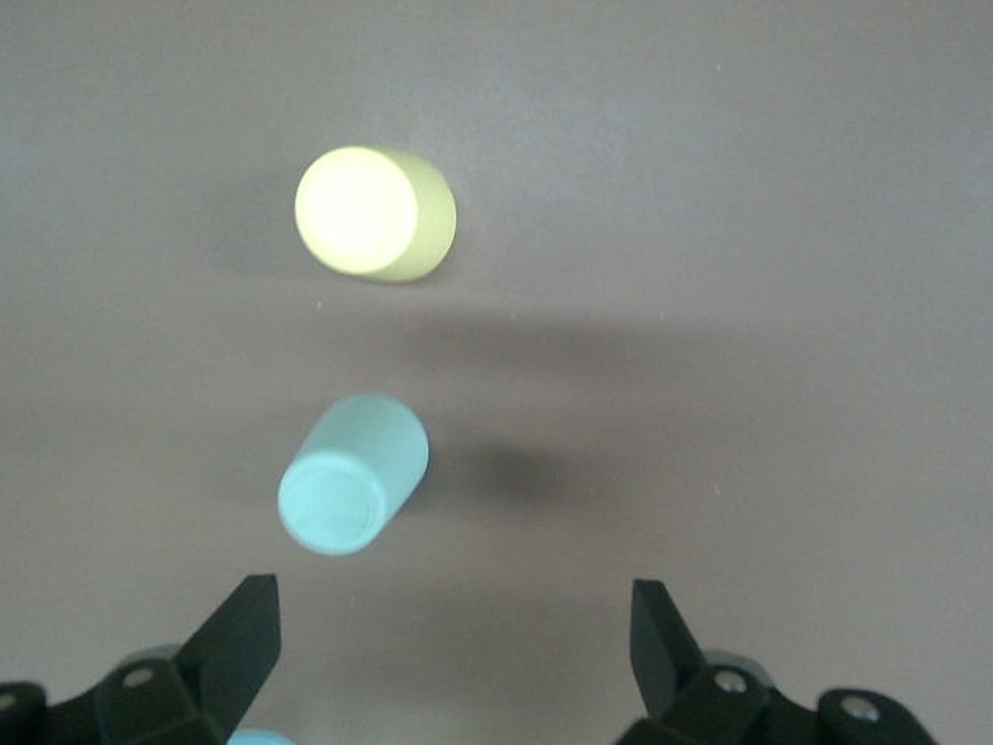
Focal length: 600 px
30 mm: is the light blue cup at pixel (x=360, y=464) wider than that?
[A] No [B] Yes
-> [B]
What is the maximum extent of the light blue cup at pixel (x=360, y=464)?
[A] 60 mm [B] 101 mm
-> [B]
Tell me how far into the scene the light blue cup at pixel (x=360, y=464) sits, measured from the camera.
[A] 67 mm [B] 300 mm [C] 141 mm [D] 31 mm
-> [B]
